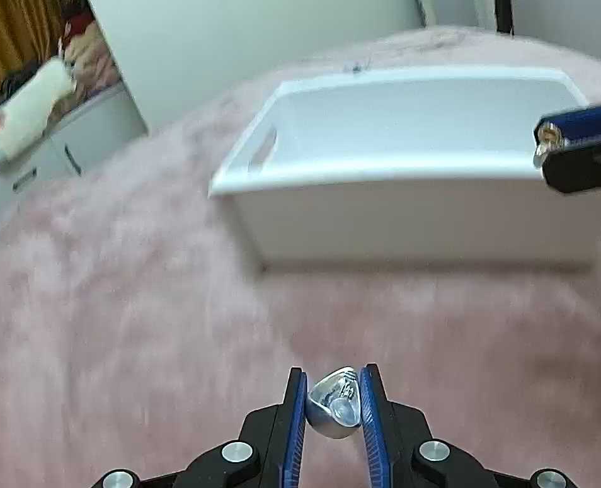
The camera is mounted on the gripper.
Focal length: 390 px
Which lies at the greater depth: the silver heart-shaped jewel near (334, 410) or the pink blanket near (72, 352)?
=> the pink blanket
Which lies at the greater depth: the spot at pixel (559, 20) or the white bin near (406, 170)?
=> the spot at pixel (559, 20)
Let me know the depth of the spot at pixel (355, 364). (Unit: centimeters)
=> 23.5 cm
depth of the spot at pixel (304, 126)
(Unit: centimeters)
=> 40.3 cm
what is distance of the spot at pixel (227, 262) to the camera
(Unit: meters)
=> 0.345 m
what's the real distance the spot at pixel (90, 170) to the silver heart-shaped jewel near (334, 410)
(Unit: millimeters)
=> 722 mm
